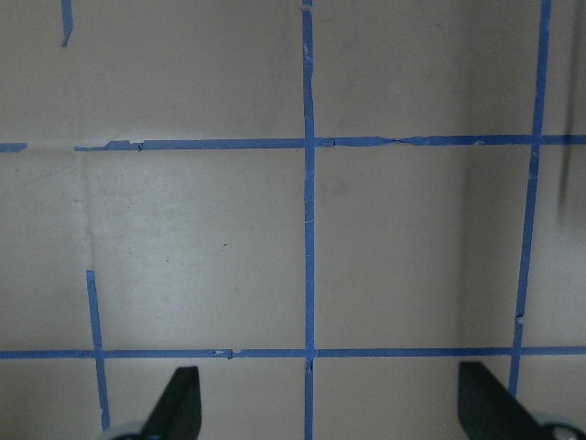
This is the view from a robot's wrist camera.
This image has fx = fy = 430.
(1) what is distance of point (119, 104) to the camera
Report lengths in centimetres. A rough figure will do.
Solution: ~45 centimetres.
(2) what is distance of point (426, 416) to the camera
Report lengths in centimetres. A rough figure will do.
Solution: ~51 centimetres.
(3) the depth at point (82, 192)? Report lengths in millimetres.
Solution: ~464 millimetres.
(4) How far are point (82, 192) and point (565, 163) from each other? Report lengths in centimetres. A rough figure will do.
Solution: ~52 centimetres.
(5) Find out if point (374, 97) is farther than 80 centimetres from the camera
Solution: Nope.
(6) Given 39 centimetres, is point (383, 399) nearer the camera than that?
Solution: Nope.
